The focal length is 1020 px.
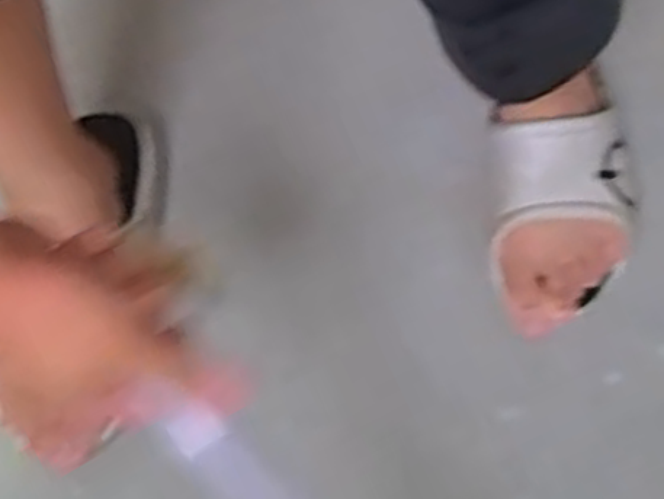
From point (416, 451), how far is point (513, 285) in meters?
0.141

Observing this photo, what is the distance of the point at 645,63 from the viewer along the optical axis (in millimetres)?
897

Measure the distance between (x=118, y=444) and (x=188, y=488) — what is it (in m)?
0.061

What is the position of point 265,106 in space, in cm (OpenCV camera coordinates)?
(-5.6, -12.9, 92.0)

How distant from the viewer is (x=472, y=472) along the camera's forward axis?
0.756m

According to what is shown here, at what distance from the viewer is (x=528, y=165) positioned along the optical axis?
785 millimetres

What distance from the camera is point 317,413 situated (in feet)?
2.623

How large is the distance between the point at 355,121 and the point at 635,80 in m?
0.255

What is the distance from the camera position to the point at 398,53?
90.1 centimetres

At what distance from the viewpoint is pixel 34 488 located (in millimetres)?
788

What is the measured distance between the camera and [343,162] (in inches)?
35.43

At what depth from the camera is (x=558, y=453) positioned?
748 mm

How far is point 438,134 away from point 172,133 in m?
0.234

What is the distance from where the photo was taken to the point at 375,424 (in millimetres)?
793

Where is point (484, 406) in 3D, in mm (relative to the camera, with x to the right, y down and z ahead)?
(118, 116, 784)

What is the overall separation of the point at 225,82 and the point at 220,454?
457 millimetres

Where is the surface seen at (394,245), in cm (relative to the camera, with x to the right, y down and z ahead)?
(5.6, -0.6, 86.9)
